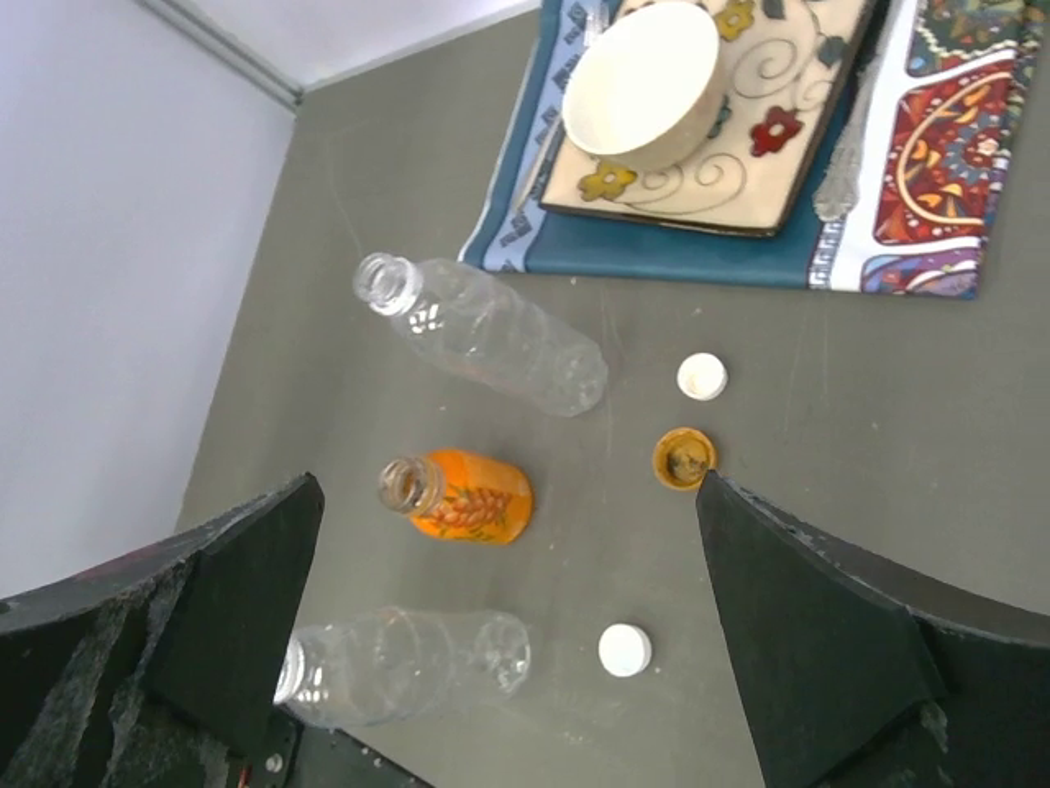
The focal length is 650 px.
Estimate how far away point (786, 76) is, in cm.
44.4
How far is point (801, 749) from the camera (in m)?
0.097
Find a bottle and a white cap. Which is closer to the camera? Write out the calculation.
Bottle: pixel (461, 319), depth ≈ 35.6 cm
White cap: pixel (625, 649), depth ≈ 40.5 cm
Depths: 35.6 < 40.5
Closer to the camera: bottle
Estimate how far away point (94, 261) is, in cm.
76.5
